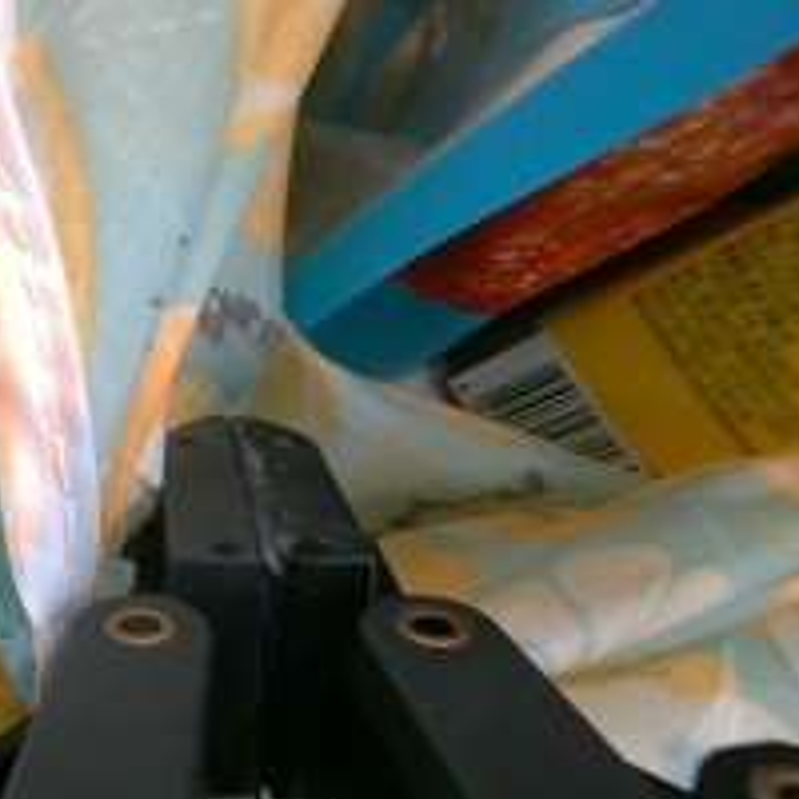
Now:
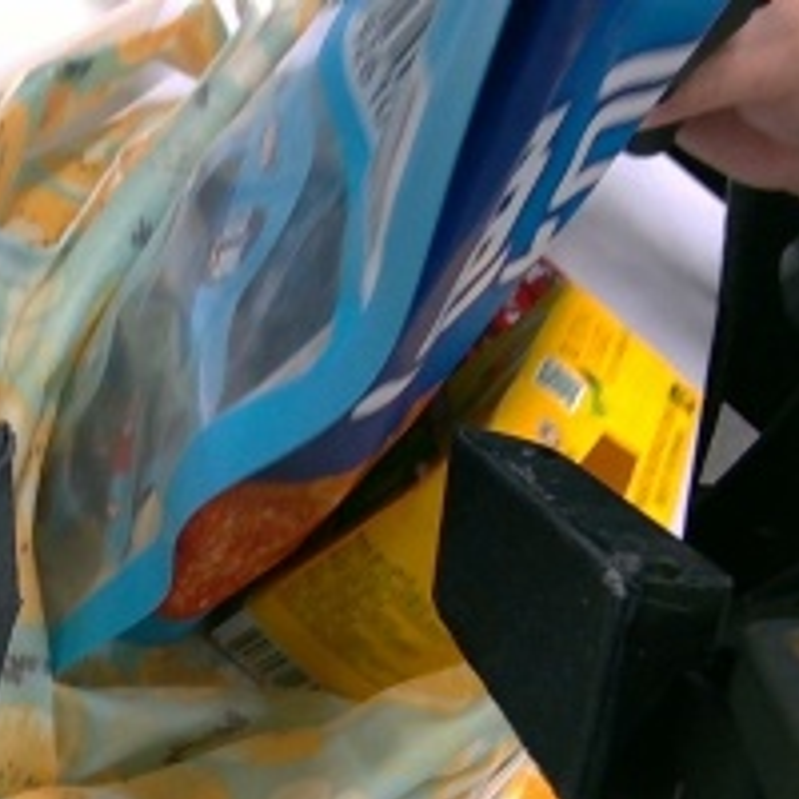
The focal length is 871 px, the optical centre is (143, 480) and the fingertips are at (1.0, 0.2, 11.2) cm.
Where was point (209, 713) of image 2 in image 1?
[506, 460]
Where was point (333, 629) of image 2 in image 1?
[729, 357]
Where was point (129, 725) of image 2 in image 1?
[397, 440]
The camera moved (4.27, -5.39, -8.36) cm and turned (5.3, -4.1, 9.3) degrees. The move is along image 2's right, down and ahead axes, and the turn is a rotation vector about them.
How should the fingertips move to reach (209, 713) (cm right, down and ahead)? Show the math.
In image 1: (506, 460)
Lens distortion: small
With the camera's turn undone = (506, 460) rotated by (-5.3, 4.1, -9.3) degrees = (579, 475)
Disparity in x = 579 - 209 = 370 px
Pixels from centre = 579 - 143 = 436 px
Depth = (focal length × move right - pixels from centre × move ahead) / disparity = (871 × 4.27 - 436 × (-8.36)) / 370 = (3719.17 - (-3644.96)) / 370 = 7364.13 / 370 = 19.9 cm
Right of the camera = (x - centre x) × depth / focal length = (209 - 143) × 19.9 / 871 = 1.5 cm
Down from the camera = (y - centre y) × depth / focal length = (713 - 480) × 19.9 / 871 = 5.3 cm
From the fingertips = (right, down, depth) - fingertips = (1.5, 5.3, 19.9) - (1.0, 0.2, 11.2) = (0.5, 5.1, 8.7) cm
If I closed now, would that point be between the fingertips? no
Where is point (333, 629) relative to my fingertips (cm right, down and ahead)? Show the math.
In image 1: (729, 357)
Lens distortion: small
With the camera's turn undone = (729, 357) rotated by (-5.3, 4.1, -9.3) degrees = (792, 332)
Disparity in x = 792 - 333 = 459 px
Pixels from centre = 792 - 143 = 649 px
Depth = (focal length × move right - pixels from centre × move ahead) / disparity = (871 × 4.27 - 649 × (-8.36)) / 459 = (3719.17 - (-5425.64)) / 459 = 9144.81 / 459 = 19.9 cm
Right of the camera = (x - centre x) × depth / focal length = (333 - 143) × 19.9 / 871 = 4.3 cm
Down from the camera = (y - centre y) × depth / focal length = (629 - 480) × 19.9 / 871 = 3.4 cm
From the fingertips = (right, down, depth) - fingertips = (4.3, 3.4, 19.9) - (1.0, 0.2, 11.2) = (3.3, 3.2, 8.7) cm
If I closed now, would that point be between the fingertips? no
